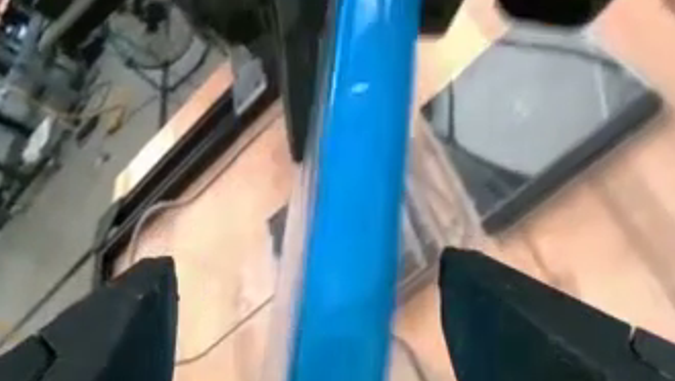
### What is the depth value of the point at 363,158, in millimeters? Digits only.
108

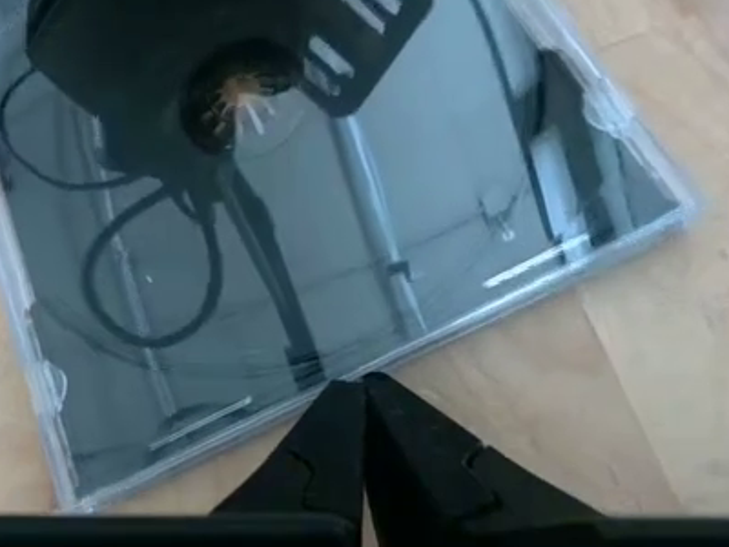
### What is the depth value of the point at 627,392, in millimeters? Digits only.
110

